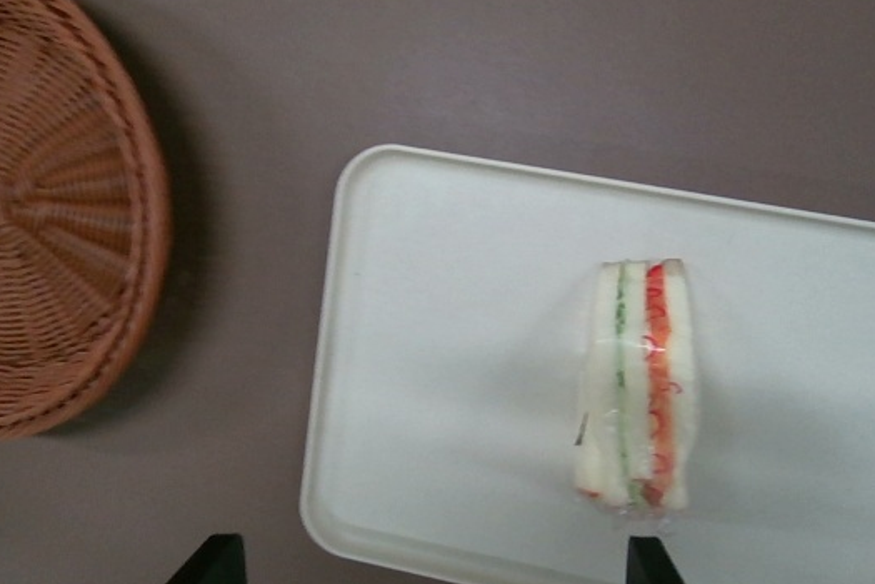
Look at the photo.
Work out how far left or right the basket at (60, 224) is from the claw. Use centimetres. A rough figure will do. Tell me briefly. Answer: 26 cm to the left, roughly.
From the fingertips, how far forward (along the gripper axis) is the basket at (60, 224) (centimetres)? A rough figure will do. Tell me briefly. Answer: Something like 27 cm.
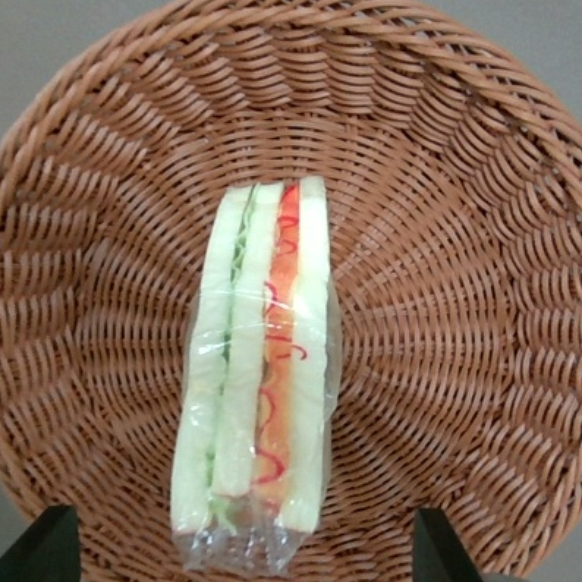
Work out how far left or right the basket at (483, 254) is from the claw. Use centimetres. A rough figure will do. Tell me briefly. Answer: 10 cm to the right, roughly.
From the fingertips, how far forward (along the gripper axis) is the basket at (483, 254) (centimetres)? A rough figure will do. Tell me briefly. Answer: Something like 12 cm.
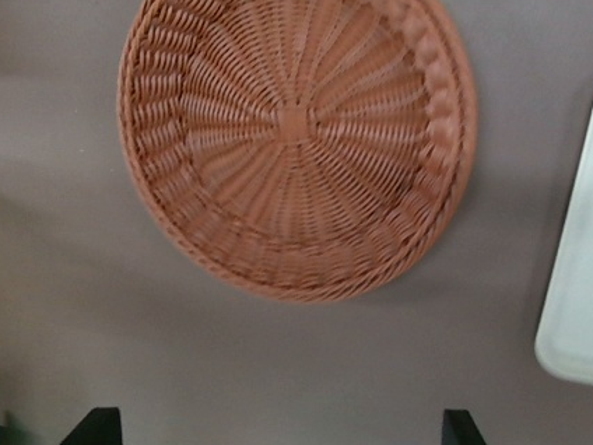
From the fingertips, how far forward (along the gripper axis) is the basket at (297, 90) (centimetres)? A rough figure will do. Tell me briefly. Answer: Something like 32 cm.
